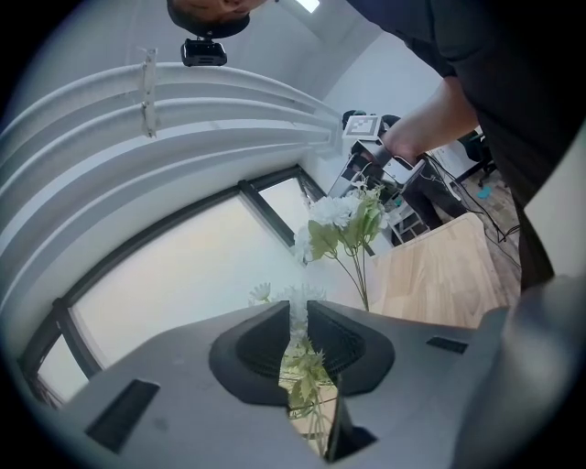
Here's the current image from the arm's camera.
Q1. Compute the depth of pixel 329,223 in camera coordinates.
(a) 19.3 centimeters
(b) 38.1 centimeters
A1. (a) 19.3 centimeters

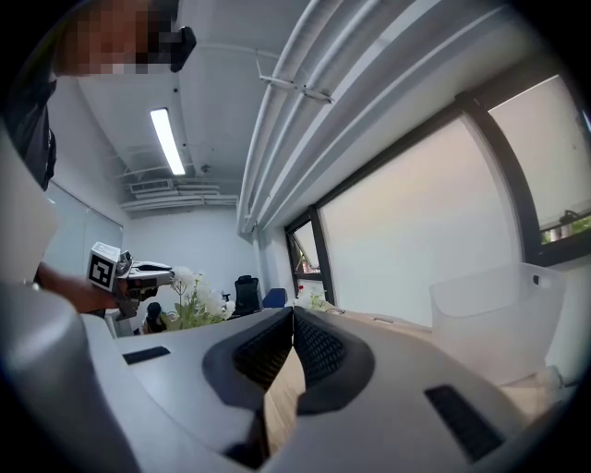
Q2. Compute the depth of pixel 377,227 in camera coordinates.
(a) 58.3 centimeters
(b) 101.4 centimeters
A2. (b) 101.4 centimeters

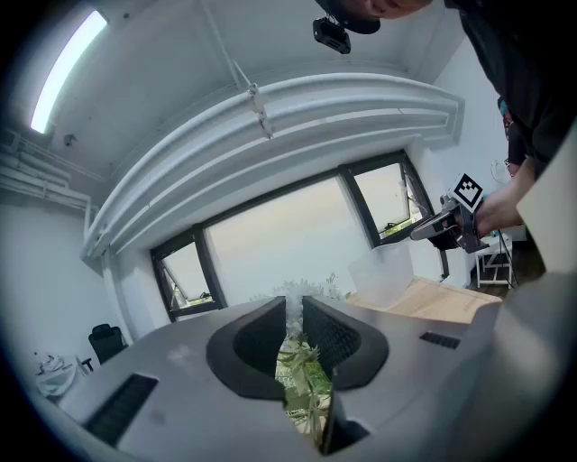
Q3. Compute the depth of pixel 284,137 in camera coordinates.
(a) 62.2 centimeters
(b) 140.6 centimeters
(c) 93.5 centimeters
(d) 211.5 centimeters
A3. (c) 93.5 centimeters

